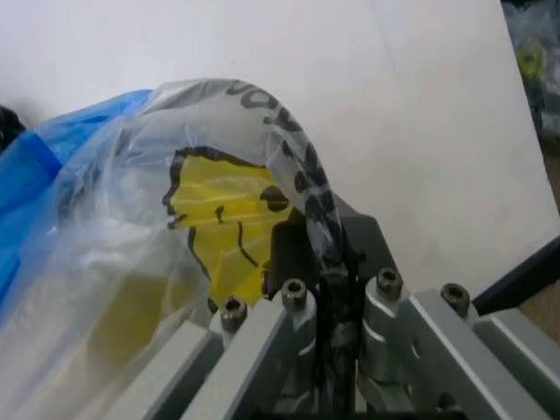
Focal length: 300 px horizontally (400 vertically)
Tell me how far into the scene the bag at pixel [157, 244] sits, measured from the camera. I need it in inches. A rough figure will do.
about 6 inches
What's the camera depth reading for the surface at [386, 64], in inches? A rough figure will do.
about 14 inches
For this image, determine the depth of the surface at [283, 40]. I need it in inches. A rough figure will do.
about 13 inches
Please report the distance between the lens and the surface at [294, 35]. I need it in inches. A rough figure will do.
about 13 inches
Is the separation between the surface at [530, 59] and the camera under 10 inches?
no
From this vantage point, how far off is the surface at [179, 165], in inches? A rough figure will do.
about 6 inches
